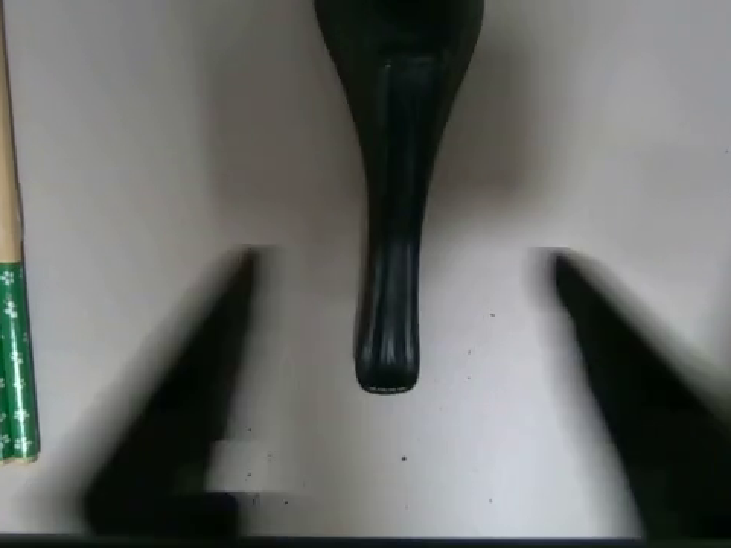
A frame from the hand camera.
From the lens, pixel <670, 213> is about 16.9 cm away.
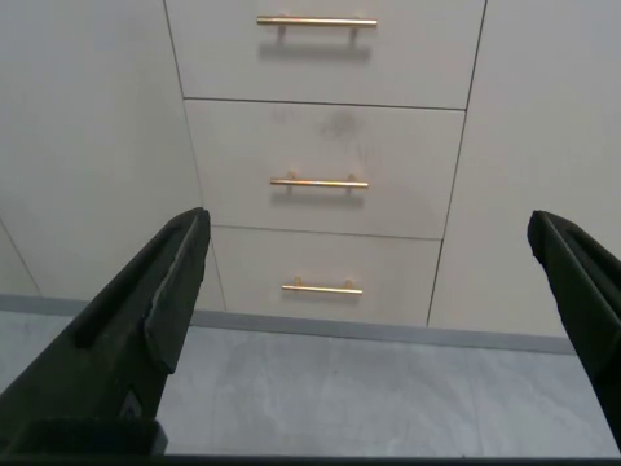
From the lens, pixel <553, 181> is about 66.8 cm away.
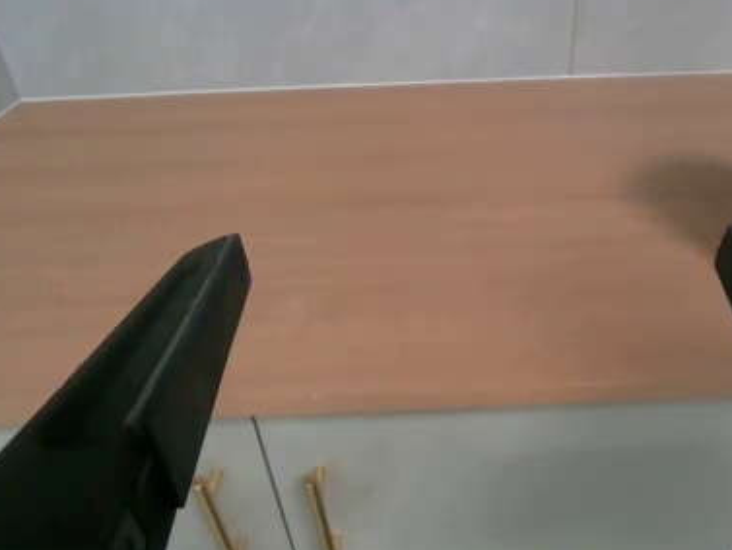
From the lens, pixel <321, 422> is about 44.0 cm away.
